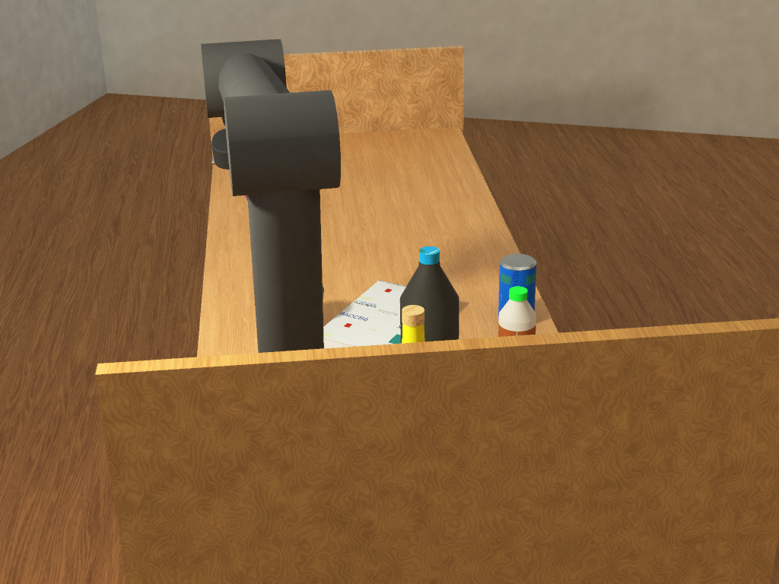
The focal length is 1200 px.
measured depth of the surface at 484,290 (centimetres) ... 232
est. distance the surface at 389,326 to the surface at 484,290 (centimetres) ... 26
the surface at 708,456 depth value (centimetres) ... 119
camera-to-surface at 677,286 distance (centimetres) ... 380
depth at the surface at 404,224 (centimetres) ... 261
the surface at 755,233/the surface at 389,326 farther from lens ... surface at 755,233
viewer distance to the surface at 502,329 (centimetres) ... 200
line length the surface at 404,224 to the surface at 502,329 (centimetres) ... 67
